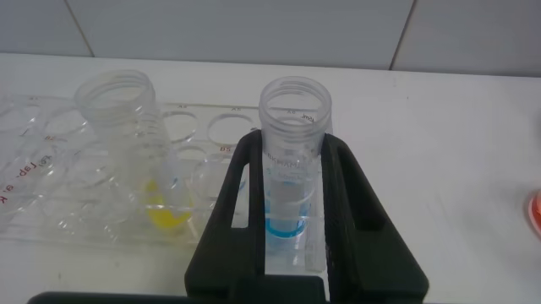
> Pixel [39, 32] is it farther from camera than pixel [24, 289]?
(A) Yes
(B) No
A
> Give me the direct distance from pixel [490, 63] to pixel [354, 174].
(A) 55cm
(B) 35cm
B
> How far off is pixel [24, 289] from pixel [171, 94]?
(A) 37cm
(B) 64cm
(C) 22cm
C
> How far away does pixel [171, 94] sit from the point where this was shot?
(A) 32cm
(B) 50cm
A
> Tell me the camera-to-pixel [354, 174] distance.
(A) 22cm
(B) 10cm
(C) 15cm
B
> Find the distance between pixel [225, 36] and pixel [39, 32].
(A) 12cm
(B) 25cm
B
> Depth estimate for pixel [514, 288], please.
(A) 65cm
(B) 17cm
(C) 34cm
B
